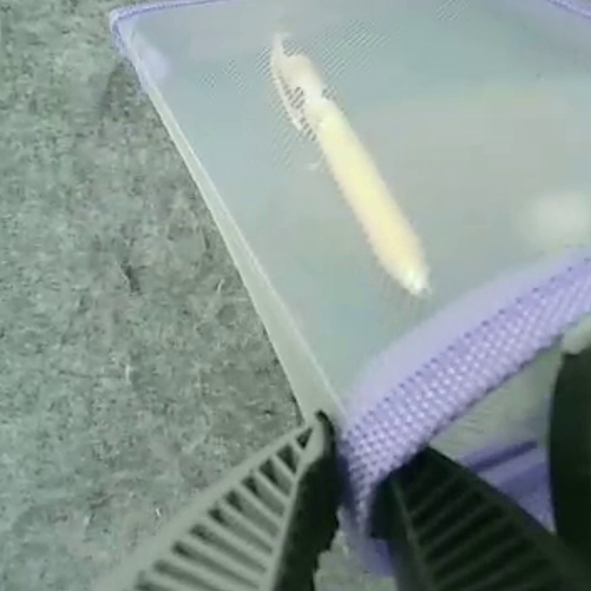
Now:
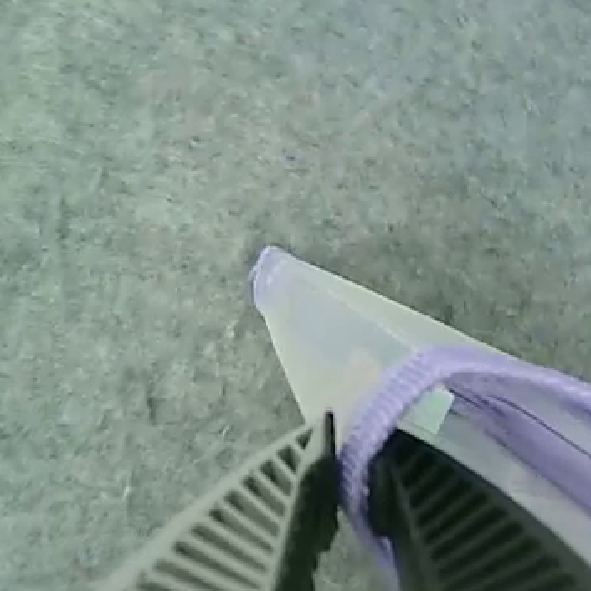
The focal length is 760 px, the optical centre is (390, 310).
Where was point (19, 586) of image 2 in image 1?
[41, 492]
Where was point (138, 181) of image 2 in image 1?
[47, 28]
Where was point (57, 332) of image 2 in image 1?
[4, 216]
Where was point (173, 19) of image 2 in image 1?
out of view
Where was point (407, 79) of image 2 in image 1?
out of view
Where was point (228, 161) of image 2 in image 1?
out of view
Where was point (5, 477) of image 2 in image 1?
out of view
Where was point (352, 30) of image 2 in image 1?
out of view
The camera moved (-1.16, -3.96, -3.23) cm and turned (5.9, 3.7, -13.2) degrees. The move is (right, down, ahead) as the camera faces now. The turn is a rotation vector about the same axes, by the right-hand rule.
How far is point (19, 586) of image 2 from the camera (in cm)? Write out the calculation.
In image 1: (41, 492)
Lens distortion: small
Without the rotation = (41, 492) rotated by (-5.9, -3.7, 13.2) degrees = (-74, 488)
Parallax in y = 488 − 586 = -98 px
Pixels from centre = 488 − 310 = 178 px
Depth = (focal length × move down − pixels from centre × move ahead) ÷ parallax = (760 × (-3.96) − 178 × (-3.23)) ÷ (-98) = (-3009.6 − (-574.94)) ÷ (-98) = -2434.66 ÷ (-98) = 24.8 cm
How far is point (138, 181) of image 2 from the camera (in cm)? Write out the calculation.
In image 1: (47, 28)
Lens distortion: small
Without the rotation = (47, 28) rotated by (-5.9, -3.7, 13.2) degrees = (66, 32)
Parallax in y = 32 − 181 = -149 px
Pixels from centre = 32 − 310 = -278 px
Depth = (focal length × move down − pixels from centre × move ahead) ÷ parallax = (760 × (-3.96) − (-278) × (-3.23)) ÷ (-149) = (-3009.6 − 897.94) ÷ (-149) = -3907.54 ÷ (-149) = 26.2 cm
